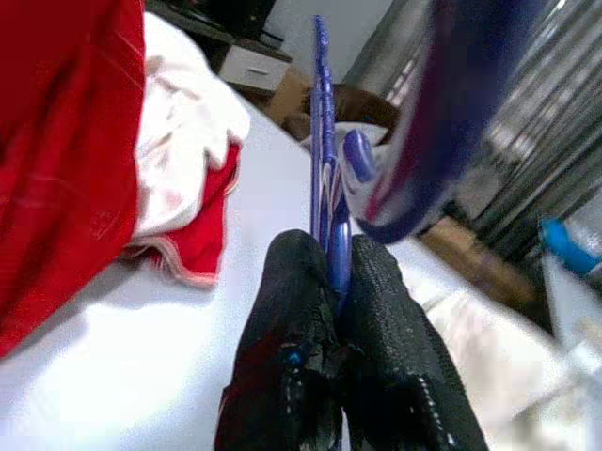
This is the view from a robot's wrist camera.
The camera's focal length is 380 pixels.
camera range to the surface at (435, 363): 6.0 centimeters.
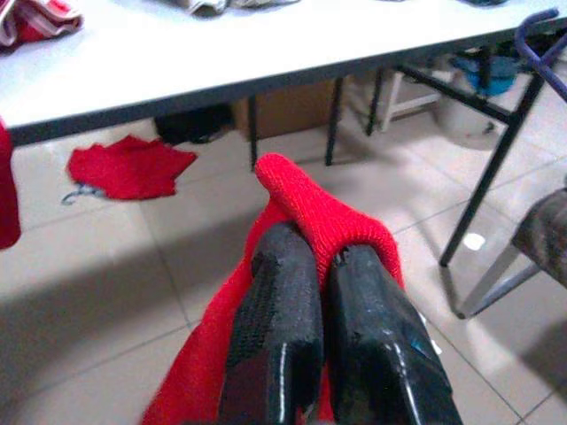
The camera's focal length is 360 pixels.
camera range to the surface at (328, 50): 37.1 centimeters.
